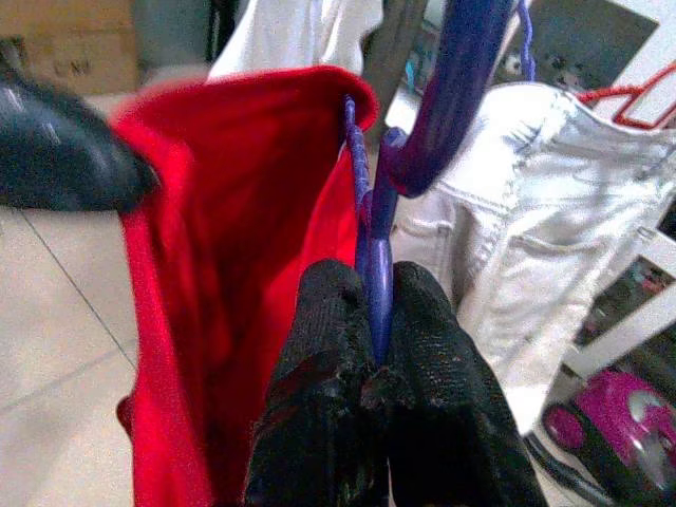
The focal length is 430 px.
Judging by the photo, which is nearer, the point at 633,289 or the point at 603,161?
the point at 603,161

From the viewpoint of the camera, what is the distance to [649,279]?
3.213 ft

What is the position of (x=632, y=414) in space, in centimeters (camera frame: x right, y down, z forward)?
(64.9, 35.3, 93.9)

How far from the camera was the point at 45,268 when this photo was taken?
98.6 centimetres

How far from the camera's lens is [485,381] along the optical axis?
62mm

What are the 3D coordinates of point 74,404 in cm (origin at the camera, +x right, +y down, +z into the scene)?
(-49.4, 28.9, 82.7)

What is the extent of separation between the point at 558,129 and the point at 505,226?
77 millimetres

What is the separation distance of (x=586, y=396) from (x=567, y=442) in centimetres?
12.6

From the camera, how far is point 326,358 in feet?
0.20

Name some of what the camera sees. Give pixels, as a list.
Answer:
- purple hanger (372, 242)

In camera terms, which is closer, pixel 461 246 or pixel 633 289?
pixel 461 246

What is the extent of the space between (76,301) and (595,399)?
118.8 centimetres

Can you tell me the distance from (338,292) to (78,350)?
3.237 ft

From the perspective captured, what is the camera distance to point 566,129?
30.7 centimetres

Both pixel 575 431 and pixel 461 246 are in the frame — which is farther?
pixel 575 431

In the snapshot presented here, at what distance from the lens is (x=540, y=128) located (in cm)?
29.9

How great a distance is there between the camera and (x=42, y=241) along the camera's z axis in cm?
102.4

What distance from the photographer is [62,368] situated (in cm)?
86.2
